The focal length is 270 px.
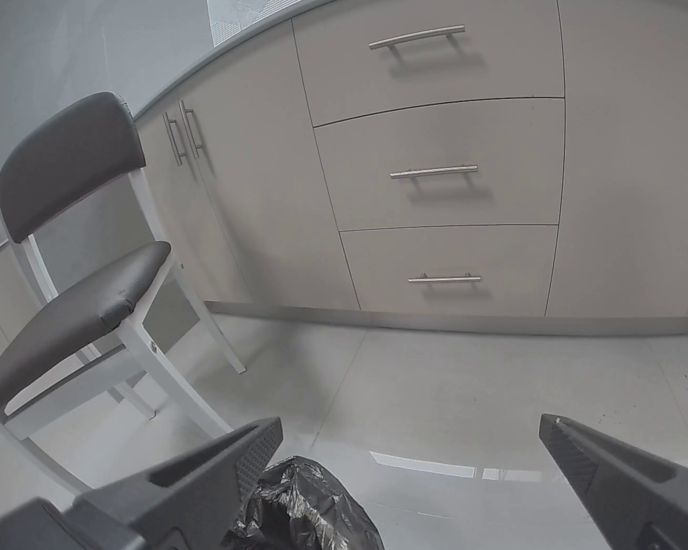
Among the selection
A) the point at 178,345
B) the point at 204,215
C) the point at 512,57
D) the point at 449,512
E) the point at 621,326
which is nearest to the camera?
the point at 512,57

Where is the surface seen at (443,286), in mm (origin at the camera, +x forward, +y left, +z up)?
(568, -216, -24)

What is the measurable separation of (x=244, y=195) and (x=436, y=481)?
2.448ft

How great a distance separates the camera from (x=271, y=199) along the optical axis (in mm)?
639

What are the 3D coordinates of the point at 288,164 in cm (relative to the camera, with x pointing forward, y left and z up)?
(56.9, 12.4, 23.5)

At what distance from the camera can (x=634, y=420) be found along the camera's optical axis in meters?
0.297

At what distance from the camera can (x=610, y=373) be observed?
1.328 ft

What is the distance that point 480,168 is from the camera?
40.9 cm

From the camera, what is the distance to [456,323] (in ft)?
2.217

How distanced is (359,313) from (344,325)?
0.083m

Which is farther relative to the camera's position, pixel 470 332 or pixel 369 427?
pixel 470 332

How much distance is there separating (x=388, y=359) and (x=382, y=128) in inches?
21.20

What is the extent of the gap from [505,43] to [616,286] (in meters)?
0.506

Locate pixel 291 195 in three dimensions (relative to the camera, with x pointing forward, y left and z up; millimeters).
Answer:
(611, 122, 177)

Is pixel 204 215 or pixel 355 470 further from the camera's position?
pixel 204 215

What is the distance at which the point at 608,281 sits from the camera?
0.383 metres

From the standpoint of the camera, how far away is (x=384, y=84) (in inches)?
15.96

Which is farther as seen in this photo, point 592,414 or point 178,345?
point 178,345

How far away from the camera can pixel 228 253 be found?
815mm

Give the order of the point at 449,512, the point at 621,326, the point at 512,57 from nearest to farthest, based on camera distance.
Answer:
the point at 512,57, the point at 449,512, the point at 621,326

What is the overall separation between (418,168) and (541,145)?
0.217m

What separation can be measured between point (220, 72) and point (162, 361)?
588 mm

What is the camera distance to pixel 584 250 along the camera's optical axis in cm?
38.4
